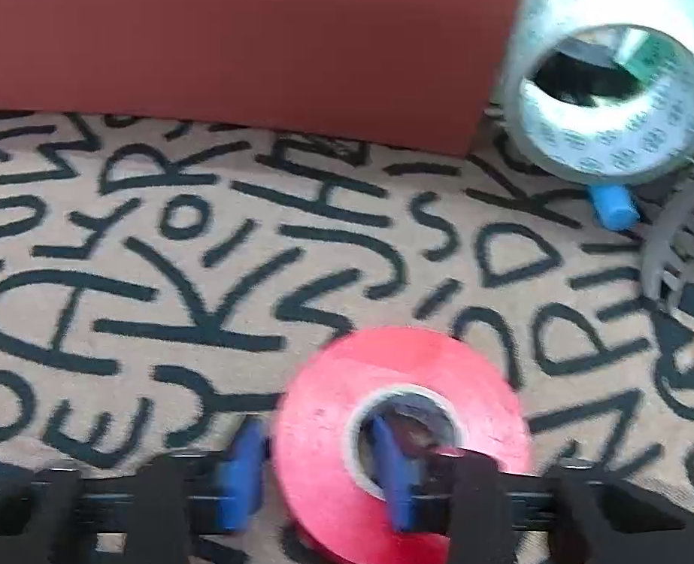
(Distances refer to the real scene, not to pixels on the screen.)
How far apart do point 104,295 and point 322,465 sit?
0.10 metres

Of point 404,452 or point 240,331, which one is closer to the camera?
point 404,452

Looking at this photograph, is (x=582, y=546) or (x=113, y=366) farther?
(x=113, y=366)

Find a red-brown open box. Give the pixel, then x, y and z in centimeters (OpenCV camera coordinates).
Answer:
(191, 12), at (-5.8, -10.3, 19.0)

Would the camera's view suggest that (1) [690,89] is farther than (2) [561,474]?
Yes

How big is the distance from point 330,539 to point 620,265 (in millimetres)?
171

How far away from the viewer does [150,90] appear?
0.736 feet

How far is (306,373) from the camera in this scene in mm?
150

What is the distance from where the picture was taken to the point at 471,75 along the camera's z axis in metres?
0.21

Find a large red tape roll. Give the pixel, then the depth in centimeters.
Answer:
[334,463], 13.7 centimeters

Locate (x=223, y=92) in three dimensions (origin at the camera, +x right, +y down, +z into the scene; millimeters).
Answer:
(-52, -81, 225)

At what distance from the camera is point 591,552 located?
6.7 centimetres

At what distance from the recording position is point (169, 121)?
0.24 meters

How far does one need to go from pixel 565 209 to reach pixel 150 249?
17.6cm

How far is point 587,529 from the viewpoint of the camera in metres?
0.07

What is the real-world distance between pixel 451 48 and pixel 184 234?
0.405 feet

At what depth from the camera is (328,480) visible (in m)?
0.13

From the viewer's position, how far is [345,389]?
0.15 metres

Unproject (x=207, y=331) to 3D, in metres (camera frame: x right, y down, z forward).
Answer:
(-0.047, 0.017, 0.185)
